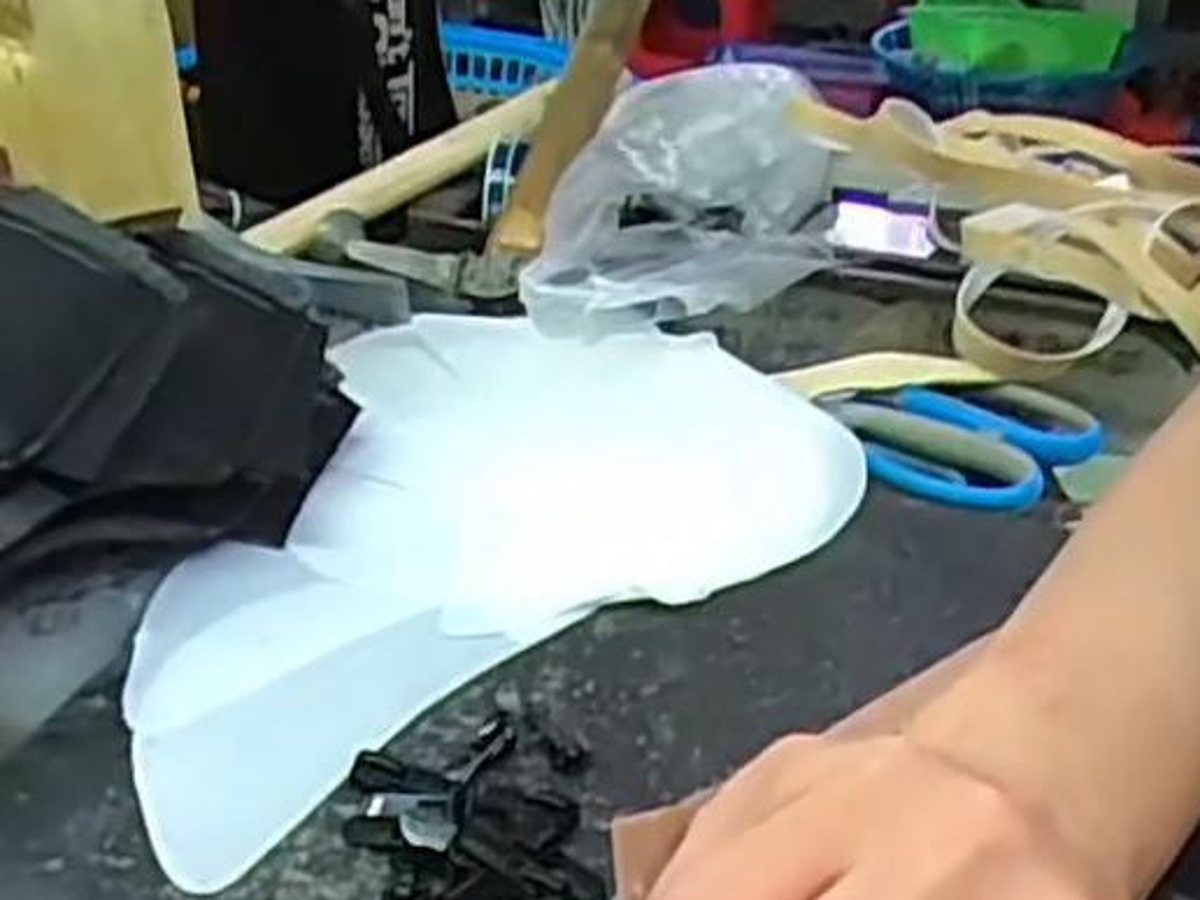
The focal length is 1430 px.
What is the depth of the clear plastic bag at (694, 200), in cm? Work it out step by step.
Edge pixels: (525, 264), (828, 262)
Actual size ≈ 11.6 cm
Size in the image = √((828 - 525)² + (264 - 262)²) = 303 px
Distance from the camera = focal length · actual size / size in the image = 1430 · 11.6 / 303 = 54.7 cm
